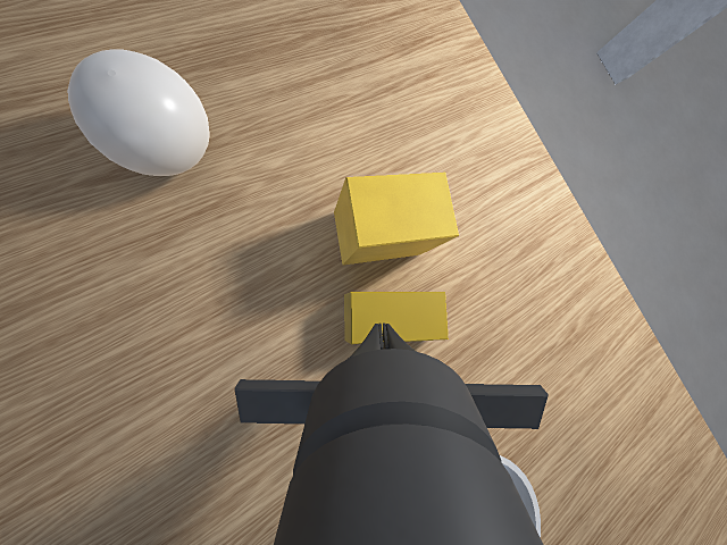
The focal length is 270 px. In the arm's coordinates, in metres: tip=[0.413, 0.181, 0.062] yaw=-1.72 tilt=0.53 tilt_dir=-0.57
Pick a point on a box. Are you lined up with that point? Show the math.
Box: at (393, 216)
Spot straight below the gripper: (371, 326)
Error right in the picture ≈ 0.004 m
Error up in the picture ≈ 0.069 m
Picture right, in the arm's axes = (cos(yaw), sin(yaw)) = (cos(-1.72), sin(-1.72)) = (-0.149, -0.989)
Picture up, in the arm's axes = (-sin(yaw), cos(yaw)) = (0.989, -0.149)
Move = error right × picture right + error up × picture up = 0.004 × (-0.149, -0.989) + 0.069 × (0.989, -0.149) = (0.068, -0.014) m
Goal = tip + move = (0.413, 0.181) + (0.068, -0.014) = (0.481, 0.167) m
Length of the move = √(0.068² + (-0.014)²) = 0.069 m
Lined up (within 0.02 m)? 0.069 ≥ 0.02, so no
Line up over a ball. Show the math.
Ball: at (139, 112)
Spot straight below the gripper: (371, 326)
Error right in the picture ≈ -0.136 m
Error up in the picture ≈ 0.111 m
Picture right, in the arm's axes = (cos(yaw), sin(yaw)) = (cos(-1.72), sin(-1.72)) = (-0.149, -0.989)
Picture up, in the arm's axes = (-sin(yaw), cos(yaw)) = (0.989, -0.149)
Move = error right × picture right + error up × picture up = -0.136 × (-0.149, -0.989) + 0.111 × (0.989, -0.149) = (0.130, 0.118) m
Goal = tip + move = (0.413, 0.181) + (0.130, 0.118) = (0.543, 0.299) m
Length of the move = √(0.130² + 0.118²) = 0.176 m
Lined up already (within 0.02 m)? 0.176 ≥ 0.02, so no
